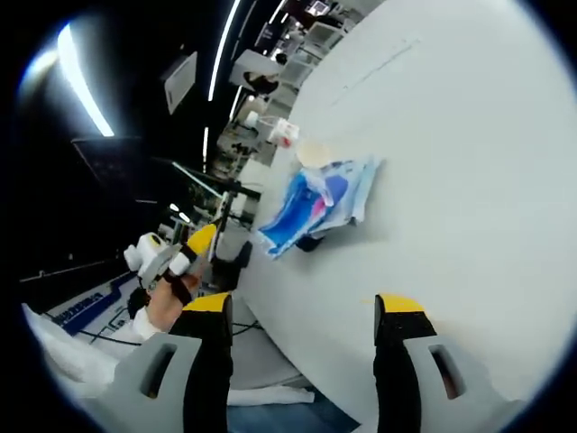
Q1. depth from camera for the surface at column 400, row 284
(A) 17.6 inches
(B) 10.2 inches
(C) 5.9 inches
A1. (C)

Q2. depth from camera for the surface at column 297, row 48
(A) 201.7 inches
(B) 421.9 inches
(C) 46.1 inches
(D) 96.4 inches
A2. (D)

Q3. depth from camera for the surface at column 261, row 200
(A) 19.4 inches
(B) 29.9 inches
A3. (B)

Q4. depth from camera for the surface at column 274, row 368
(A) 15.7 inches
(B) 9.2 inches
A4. (B)

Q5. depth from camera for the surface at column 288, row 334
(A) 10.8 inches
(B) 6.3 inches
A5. (A)

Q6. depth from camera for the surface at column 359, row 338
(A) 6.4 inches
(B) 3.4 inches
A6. (A)

